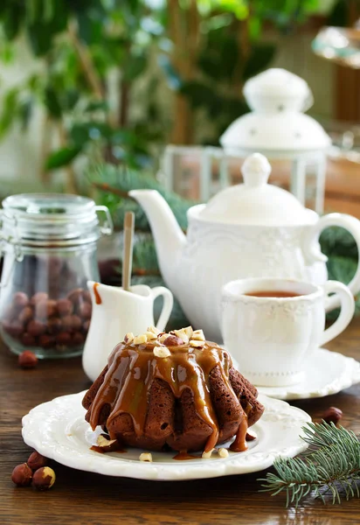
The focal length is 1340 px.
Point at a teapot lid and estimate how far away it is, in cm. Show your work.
Pixel: (256, 200)
Edges: (196, 206), (316, 213)
Size in the image = sqrt((316 - 196)^2 + (213 - 206)^2) = 120 px
Actual size: about 10.4 cm
Depth = focal length * actual size / size in the image = 1340 * 10.4 / 120 = 116.1 cm
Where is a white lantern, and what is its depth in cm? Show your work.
Pixel: (266, 136)
Edges: (163, 178), (314, 119)
Size in the image = sqrt((314 - 163)^2 + (178 - 119)^2) = 162 px
Actual size: about 18.2 cm
Depth = focal length * actual size / size in the image = 1340 * 18.2 / 162 = 150.5 cm
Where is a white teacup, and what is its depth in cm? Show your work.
Pixel: (279, 325)
Edges: (225, 345), (354, 303)
Size in the image = sqrt((354 - 225)^2 + (345 - 303)^2) = 136 px
Actual size: about 10.7 cm
Depth = focal length * actual size / size in the image = 1340 * 10.7 / 136 = 105.4 cm
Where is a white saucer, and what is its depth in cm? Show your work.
Pixel: (78, 439)
Edges: (23, 437), (306, 447)
Size in the image = sqrt((306 - 23)^2 + (447 - 437)^2) = 283 px
Actual size: about 19.2 cm
Depth = focal length * actual size / size in the image = 1340 * 19.2 / 283 = 90.9 cm
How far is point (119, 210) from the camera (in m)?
1.361
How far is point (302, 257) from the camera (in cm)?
115.5
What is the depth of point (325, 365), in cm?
111.5
